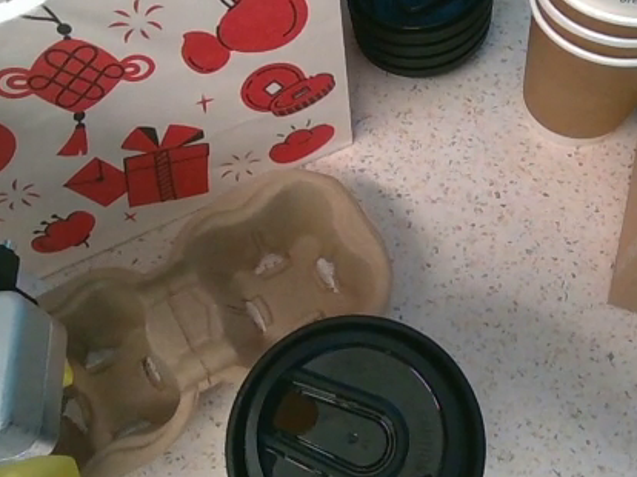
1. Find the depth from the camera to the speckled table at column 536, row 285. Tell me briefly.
It's roughly 13 inches from the lens.
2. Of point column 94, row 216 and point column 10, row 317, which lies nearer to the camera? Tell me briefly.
Looks like point column 10, row 317.
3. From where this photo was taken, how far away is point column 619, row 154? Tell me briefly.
I'd estimate 14 inches.
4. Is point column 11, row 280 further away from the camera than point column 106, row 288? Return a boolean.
false
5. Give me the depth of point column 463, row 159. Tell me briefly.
Point column 463, row 159 sits about 15 inches away.
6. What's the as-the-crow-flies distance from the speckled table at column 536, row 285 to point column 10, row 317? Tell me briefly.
It comes to 10 inches.
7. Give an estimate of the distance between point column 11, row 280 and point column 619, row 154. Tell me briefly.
About 13 inches apart.
